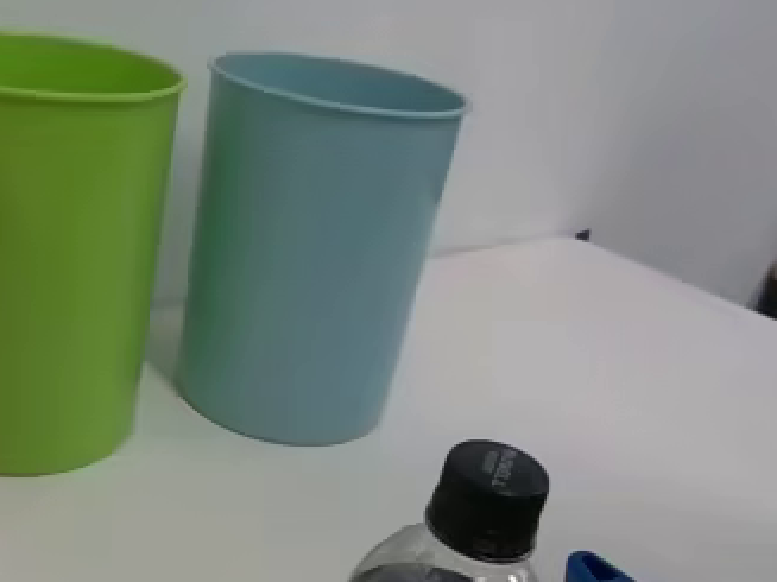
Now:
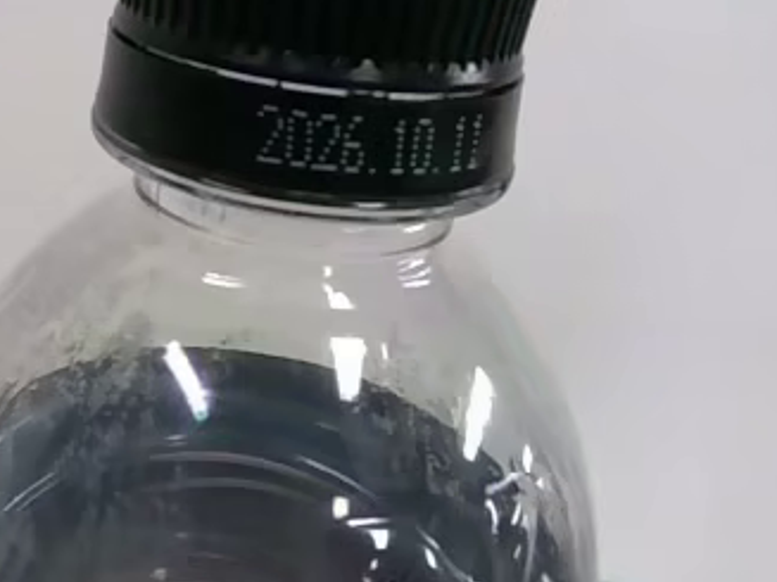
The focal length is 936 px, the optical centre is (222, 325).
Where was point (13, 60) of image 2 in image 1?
out of view
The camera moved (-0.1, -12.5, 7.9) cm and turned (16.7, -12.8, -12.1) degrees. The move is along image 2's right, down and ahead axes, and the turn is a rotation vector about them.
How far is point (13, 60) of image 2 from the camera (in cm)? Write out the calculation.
In image 1: out of view, so can't triangulate
Depth by eye ≈ 47.4 cm
